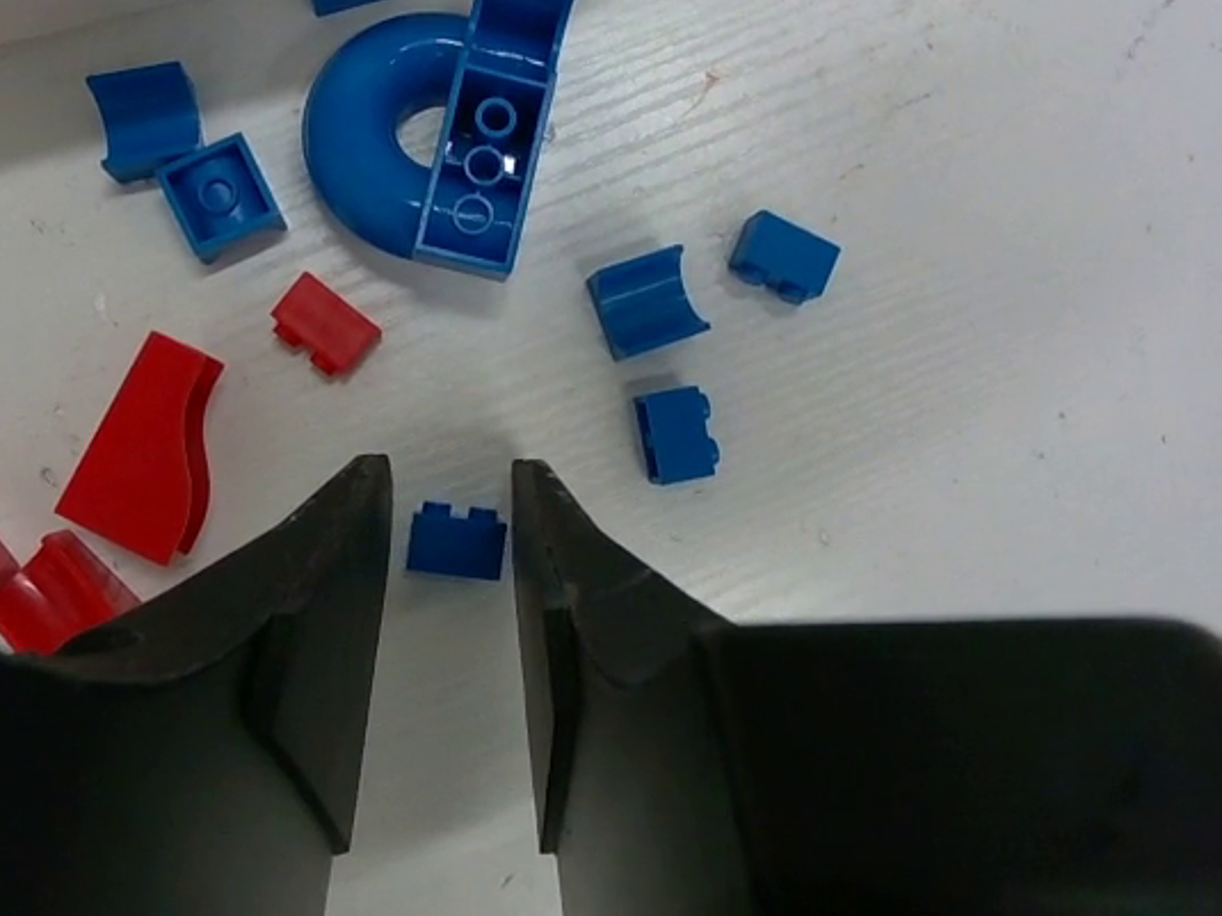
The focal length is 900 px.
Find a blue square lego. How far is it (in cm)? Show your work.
Location: (681, 453)
Edges: (668, 392), (686, 481)
Apparent size = sqrt((686 - 668)^2 + (481 - 392)^2) = 91 px
Real size ≈ 1.6 cm
Depth = focal length * real size / apparent size = 900 * 1.6 / 91 = 15.8 cm
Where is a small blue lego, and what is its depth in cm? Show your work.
Location: (777, 254)
Edges: (740, 238), (828, 282)
Apparent size = sqrt((828 - 740)^2 + (282 - 238)^2) = 98 px
Real size ≈ 1.7 cm
Depth = focal length * real size / apparent size = 900 * 1.7 / 98 = 15.6 cm
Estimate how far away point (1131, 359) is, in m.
0.169
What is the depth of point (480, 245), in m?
0.142
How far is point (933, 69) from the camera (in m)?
0.170
